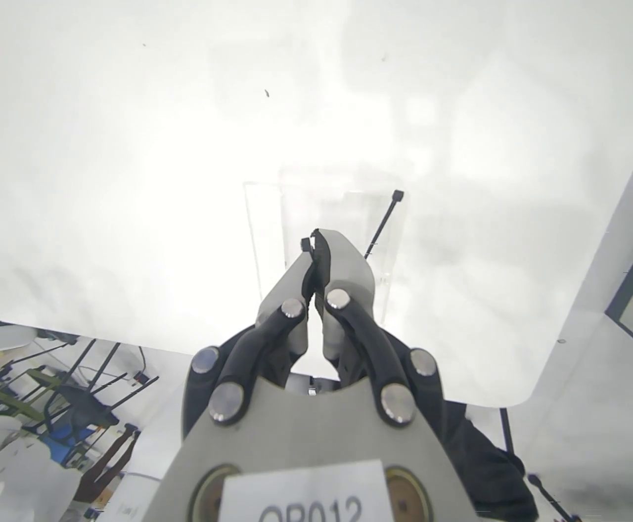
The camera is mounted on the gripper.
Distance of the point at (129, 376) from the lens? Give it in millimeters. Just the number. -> 2473
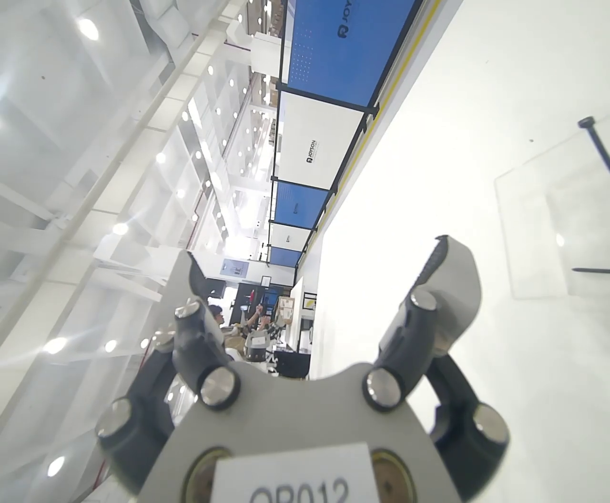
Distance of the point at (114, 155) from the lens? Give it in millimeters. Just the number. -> 3901
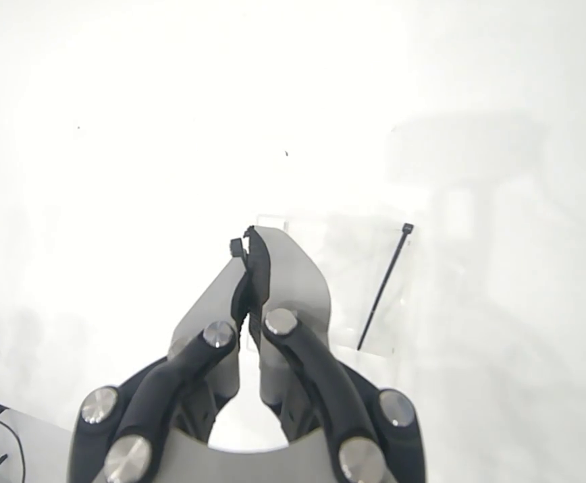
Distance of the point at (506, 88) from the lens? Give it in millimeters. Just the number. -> 181
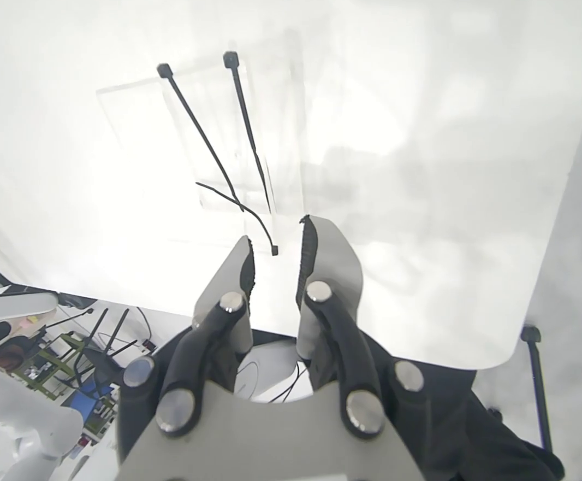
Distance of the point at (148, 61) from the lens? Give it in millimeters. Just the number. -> 145
